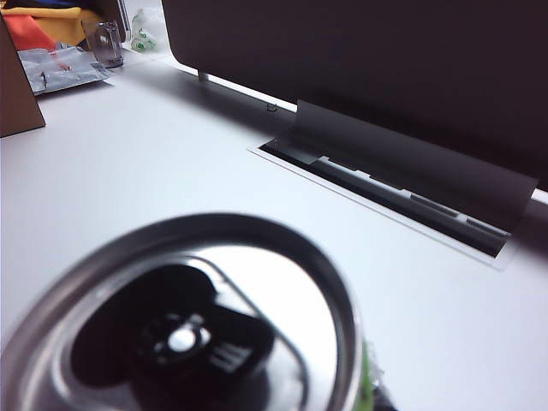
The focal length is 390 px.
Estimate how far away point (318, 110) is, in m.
0.623
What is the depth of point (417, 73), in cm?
50.8
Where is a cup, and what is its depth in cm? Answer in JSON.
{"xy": [101, 33], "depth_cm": 92.3}
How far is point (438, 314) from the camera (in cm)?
37.1
